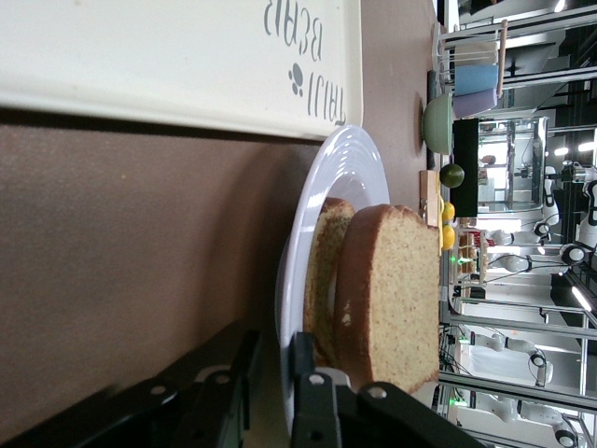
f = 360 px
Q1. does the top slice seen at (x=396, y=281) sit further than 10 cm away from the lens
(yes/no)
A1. Yes

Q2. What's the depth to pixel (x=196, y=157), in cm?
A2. That's 14.4 cm.

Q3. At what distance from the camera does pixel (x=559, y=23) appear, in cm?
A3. Its depth is about 102.9 cm.

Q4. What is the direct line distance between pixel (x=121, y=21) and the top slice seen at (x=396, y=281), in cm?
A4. About 16.7 cm apart.

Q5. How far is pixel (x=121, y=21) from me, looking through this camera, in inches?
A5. I'd estimate 4.3 in.

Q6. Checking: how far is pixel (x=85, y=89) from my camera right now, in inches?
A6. Looks like 3.9 in.

